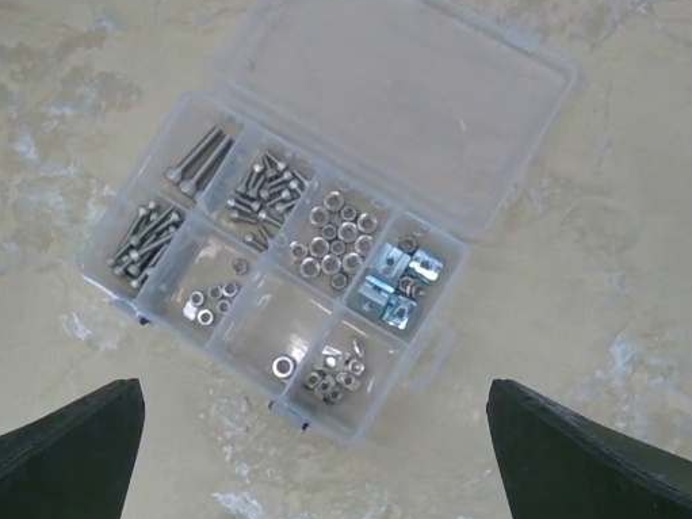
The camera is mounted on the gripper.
Question: Do you think the spot at pixel (580, 213) or the spot at pixel (499, 439) is closer to the camera?
Answer: The spot at pixel (499, 439)

Question: Estimate how far from the lens the spot at pixel (99, 155) is. Answer in centimetres.
Answer: 39.8 cm

Question: Is the spot at pixel (534, 81) less than 90 cm out from the lens? Reply YES or NO.
Answer: YES

Question: what is distance of the spot at pixel (229, 268) to the camera
Answer in centimetres.
Answer: 37.8 cm

Question: Is the spot at pixel (199, 283) less than 90 cm away from where the picture was taken? Reply YES or NO.
Answer: YES

Question: Depth to the spot at pixel (374, 39), please. Answer in centimetres.
Answer: 40.2 cm

